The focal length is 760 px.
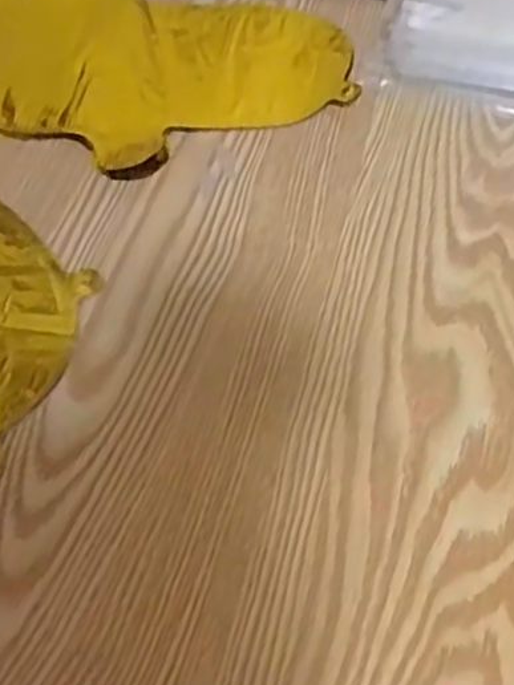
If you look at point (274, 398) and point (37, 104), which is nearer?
point (274, 398)

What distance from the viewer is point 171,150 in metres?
0.450

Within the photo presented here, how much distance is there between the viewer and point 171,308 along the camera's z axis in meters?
0.395

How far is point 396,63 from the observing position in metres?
0.476

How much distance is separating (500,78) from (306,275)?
0.640ft

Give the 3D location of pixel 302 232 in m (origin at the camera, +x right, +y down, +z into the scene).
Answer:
(0.025, -0.061, 0.417)

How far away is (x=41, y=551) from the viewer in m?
0.335

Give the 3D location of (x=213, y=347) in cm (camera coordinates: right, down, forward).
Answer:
(-2.2, 0.2, 38.3)

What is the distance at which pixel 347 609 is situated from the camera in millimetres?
320

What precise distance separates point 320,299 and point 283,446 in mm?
84

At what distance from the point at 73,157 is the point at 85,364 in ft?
0.473

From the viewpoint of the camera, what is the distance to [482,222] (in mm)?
416

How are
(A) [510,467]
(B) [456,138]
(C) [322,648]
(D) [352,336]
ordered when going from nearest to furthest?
(C) [322,648]
(A) [510,467]
(D) [352,336]
(B) [456,138]

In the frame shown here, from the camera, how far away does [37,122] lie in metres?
0.470

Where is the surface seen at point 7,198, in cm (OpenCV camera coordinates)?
(-14.8, -8.5, 44.0)

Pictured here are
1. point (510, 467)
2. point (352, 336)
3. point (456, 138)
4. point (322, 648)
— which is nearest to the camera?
point (322, 648)

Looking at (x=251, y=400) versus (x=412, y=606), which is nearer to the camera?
(x=412, y=606)

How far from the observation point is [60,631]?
31.9cm

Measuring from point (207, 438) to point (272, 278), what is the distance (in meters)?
0.096

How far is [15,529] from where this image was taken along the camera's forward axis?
0.339 meters

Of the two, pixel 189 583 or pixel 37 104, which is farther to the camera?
pixel 37 104

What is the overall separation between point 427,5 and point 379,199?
0.521ft
